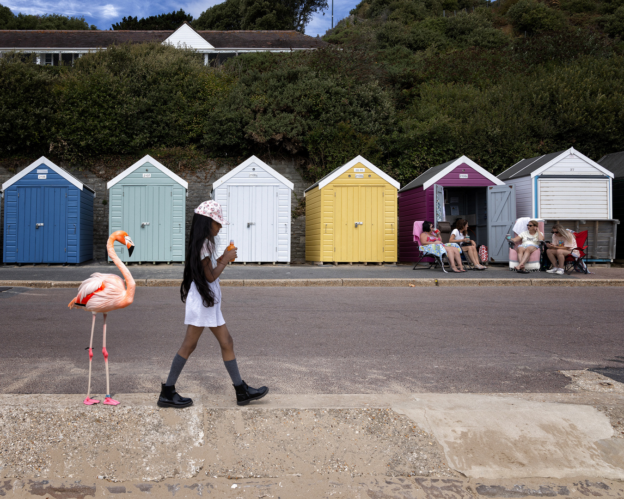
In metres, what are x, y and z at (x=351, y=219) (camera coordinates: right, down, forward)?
(1.19, -0.89, 14.69)

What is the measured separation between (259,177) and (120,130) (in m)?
8.10

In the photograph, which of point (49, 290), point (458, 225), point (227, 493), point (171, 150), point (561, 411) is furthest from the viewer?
point (171, 150)

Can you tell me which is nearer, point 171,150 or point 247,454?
point 247,454

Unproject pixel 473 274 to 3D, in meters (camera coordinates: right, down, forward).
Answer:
(4.07, 0.63, 12.45)

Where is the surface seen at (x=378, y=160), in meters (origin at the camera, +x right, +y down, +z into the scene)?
(2.75, -3.68, 20.36)

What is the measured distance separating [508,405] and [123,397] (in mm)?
2774

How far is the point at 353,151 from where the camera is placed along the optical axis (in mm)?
20172

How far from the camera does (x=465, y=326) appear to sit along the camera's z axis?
6824 millimetres

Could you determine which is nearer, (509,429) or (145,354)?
(509,429)

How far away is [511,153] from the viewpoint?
2036cm

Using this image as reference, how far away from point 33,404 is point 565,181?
50.3 ft

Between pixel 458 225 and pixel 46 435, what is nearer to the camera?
pixel 46 435

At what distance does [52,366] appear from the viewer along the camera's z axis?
15.8 ft

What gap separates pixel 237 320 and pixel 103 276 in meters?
3.79

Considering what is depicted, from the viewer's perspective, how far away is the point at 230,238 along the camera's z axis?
14.9 metres

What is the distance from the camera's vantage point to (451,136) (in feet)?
66.2

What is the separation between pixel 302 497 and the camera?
289 cm

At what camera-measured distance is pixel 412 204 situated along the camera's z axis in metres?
15.8

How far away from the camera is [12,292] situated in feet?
31.9

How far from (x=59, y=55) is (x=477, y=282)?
96.7 feet

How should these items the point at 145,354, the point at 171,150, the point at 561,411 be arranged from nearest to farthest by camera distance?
the point at 561,411
the point at 145,354
the point at 171,150

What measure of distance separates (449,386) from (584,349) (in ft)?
7.56
